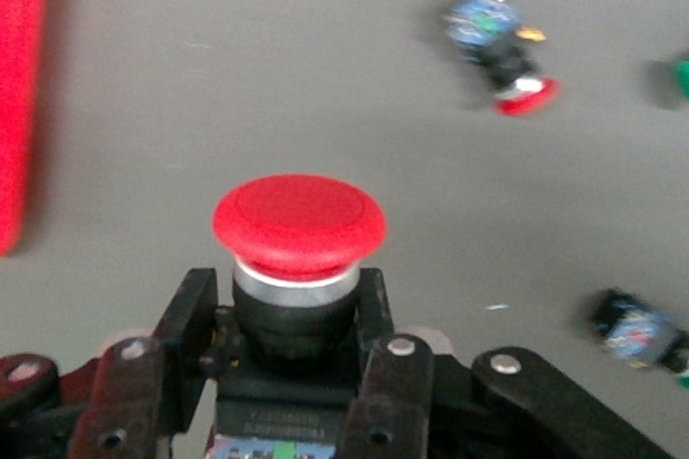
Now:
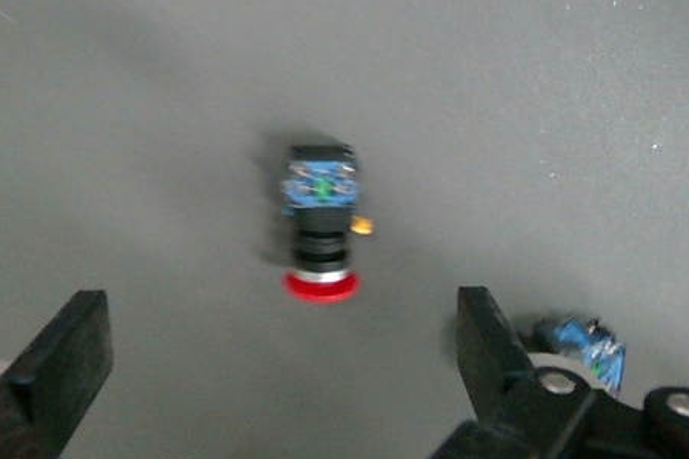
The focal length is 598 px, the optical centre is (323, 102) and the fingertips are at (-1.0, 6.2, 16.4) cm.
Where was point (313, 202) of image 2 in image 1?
[482, 36]
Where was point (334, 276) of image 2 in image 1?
[530, 85]
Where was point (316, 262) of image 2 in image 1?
[510, 81]
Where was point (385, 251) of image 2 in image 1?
[562, 46]
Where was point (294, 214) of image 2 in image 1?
[474, 55]
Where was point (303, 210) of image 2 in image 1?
[479, 46]
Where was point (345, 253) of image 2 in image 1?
[529, 63]
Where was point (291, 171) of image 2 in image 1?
[450, 23]
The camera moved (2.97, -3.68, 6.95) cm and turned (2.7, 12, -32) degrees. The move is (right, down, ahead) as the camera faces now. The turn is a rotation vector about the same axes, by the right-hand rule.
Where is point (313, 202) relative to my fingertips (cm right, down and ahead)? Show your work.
In image 1: (482, 36)
Lens distortion: small
Without the rotation = (482, 36) rotated by (-2.7, -12, 32) degrees = (362, 122)
Disparity in y = 122 - 202 = -80 px
Pixels from centre = 122 - 102 = 20 px
Depth = (focal length * move down - pixels from centre * move ahead) / disparity = (598 * (-3.68) - 20 * 6.95) / (-80) = (-2200.64 - 139) / (-80) = -2339.64 / (-80) = 29.2 cm
Right of the camera = (x - centre x) * depth / focal length = (313 - 323) * 29.2 / 598 = -0.5 cm
Down from the camera = (y - centre y) * depth / focal length = (202 - 102) * 29.2 / 598 = 4.9 cm
From the fingertips = (right, down, depth) - fingertips = (-0.5, 4.9, 29.2) - (-1.0, 6.2, 16.4) = (0.5, -1.3, 12.8) cm
Between the fingers? no
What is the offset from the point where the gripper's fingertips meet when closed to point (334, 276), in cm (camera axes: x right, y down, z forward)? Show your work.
In image 1: (530, 85)
Lens distortion: small
Without the rotation = (530, 85) rotated by (-2.7, -12, 32) degrees = (375, 186)
Disparity in y = 186 - 276 = -90 px
Pixels from centre = 186 - 102 = 84 px
Depth = (focal length * move down - pixels from centre * move ahead) / disparity = (598 * (-3.68) - 84 * 6.95) / (-90) = (-2200.64 - 583.8) / (-90) = -2784.44 / (-90) = 30.9 cm
Right of the camera = (x - centre x) * depth / focal length = (334 - 323) * 30.9 / 598 = 0.6 cm
Down from the camera = (y - centre y) * depth / focal length = (276 - 102) * 30.9 / 598 = 9.0 cm
From the fingertips = (right, down, depth) - fingertips = (0.6, 9.0, 30.9) - (-1.0, 6.2, 16.4) = (1.6, 2.8, 14.5) cm
Between the fingers? no
